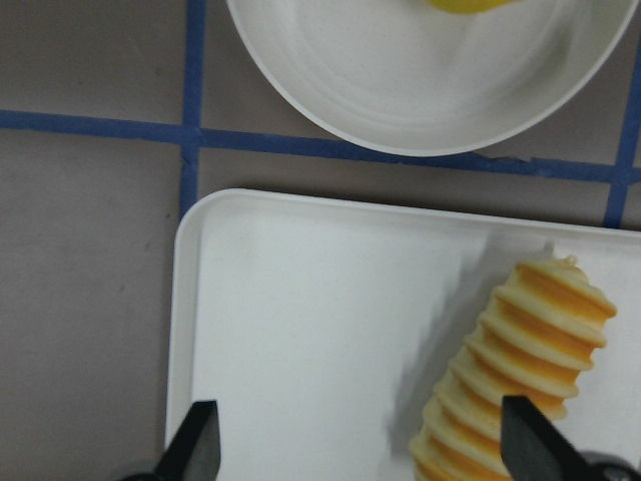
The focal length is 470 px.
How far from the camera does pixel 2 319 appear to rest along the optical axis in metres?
0.28

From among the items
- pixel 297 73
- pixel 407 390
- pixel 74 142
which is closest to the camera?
pixel 297 73

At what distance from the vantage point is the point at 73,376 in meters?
0.29

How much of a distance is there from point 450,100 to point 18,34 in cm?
23.4

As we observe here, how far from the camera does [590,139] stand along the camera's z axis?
254 mm

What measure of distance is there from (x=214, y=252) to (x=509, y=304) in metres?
0.16

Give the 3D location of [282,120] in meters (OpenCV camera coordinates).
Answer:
(-0.022, -0.066, 0.256)

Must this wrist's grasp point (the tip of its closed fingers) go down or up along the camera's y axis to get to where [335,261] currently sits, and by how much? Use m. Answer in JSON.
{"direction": "up", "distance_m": 0.046}

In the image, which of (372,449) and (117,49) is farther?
(372,449)

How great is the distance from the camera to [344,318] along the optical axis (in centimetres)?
27.7

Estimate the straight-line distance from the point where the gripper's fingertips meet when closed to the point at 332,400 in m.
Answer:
0.13

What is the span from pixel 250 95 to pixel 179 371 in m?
0.17

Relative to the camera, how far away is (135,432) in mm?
298

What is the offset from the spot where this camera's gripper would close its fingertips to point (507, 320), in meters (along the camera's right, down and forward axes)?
(0.084, -0.016, 0.082)

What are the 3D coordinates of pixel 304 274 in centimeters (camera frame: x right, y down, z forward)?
(-1.0, 2.0, 27.1)

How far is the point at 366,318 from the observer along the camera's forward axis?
276 millimetres

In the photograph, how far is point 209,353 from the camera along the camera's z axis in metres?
0.28

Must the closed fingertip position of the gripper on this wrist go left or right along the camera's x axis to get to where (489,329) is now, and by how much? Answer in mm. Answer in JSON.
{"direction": "right", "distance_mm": 76}

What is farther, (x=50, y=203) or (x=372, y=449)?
(x=372, y=449)

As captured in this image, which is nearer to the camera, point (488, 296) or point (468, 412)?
point (468, 412)

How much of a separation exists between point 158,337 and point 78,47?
6.67 inches

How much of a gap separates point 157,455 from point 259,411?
0.249 feet

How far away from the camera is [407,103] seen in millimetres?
247

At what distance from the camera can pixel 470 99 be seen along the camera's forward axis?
24.5 cm

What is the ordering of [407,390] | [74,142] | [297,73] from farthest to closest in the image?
[407,390] → [74,142] → [297,73]

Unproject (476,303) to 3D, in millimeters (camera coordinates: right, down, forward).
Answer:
(90, 37, 273)

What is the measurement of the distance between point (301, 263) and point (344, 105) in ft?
0.30
